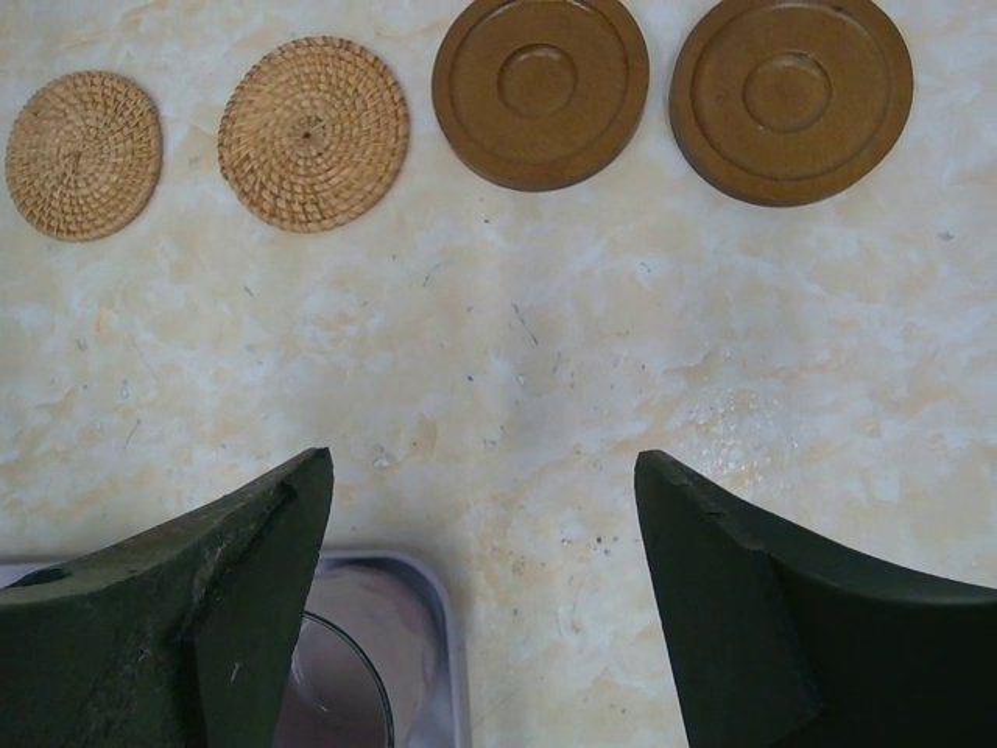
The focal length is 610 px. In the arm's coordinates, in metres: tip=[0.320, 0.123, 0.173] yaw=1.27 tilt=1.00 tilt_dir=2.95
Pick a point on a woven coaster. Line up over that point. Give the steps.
Woven coaster: pixel (313, 133)
Spot straight below the gripper: (537, 455)
Gap right in the image ≈ -0.120 m
Gap up in the image ≈ 0.170 m
Image right, in the arm's axes = (cos(yaw), sin(yaw)) = (cos(1.27), sin(1.27)) = (0.296, 0.955)
Image up, in the arm's axes = (-sin(yaw), cos(yaw)) = (-0.955, 0.296)
Move = gap right × image right + gap up × image up = -0.120 × (0.296, 0.955) + 0.170 × (-0.955, 0.296) = (-0.198, -0.064) m
Target = tip + move = (0.320, 0.123) + (-0.198, -0.064) = (0.122, 0.059) m
Length of the move = √((-0.198)² + (-0.064)²) = 0.208 m
Lined up to begin with (within 0.02 m)? 0.208 ≥ 0.02, so no
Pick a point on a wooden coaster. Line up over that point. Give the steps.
Wooden coaster: pixel (538, 78)
Spot straight below the gripper: (537, 455)
Gap right in the image ≈ 0.001 m
Gap up in the image ≈ 0.191 m
Image right, in the arm's axes = (cos(yaw), sin(yaw)) = (cos(1.27), sin(1.27)) = (0.296, 0.955)
Image up, in the arm's axes = (-sin(yaw), cos(yaw)) = (-0.955, 0.296)
Move = gap right × image right + gap up × image up = 0.001 × (0.296, 0.955) + 0.191 × (-0.955, 0.296) = (-0.182, 0.057) m
Target = tip + move = (0.320, 0.123) + (-0.182, 0.057) = (0.138, 0.180) m
Length of the move = √((-0.182)² + 0.057²) = 0.191 m
Lined up to begin with (within 0.02 m)? 0.191 ≥ 0.02, so no
